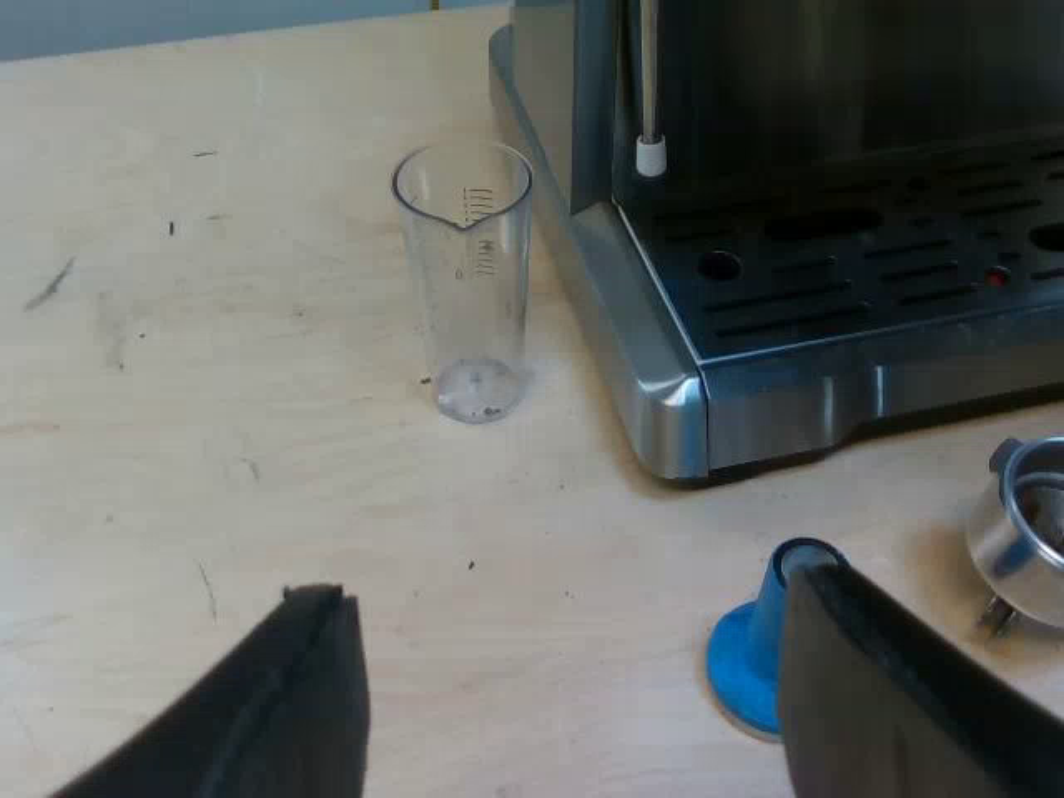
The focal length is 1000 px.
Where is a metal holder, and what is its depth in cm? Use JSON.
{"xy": [1026, 529], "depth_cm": 32.7}
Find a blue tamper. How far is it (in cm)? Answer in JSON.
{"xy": [748, 640], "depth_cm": 35.0}
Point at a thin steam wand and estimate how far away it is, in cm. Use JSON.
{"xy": [645, 82], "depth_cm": 40.6}
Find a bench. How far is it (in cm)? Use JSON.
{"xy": [183, 434], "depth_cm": 43.8}
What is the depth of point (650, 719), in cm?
35.1
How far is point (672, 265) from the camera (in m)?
0.427
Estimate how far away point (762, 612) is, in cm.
32.8
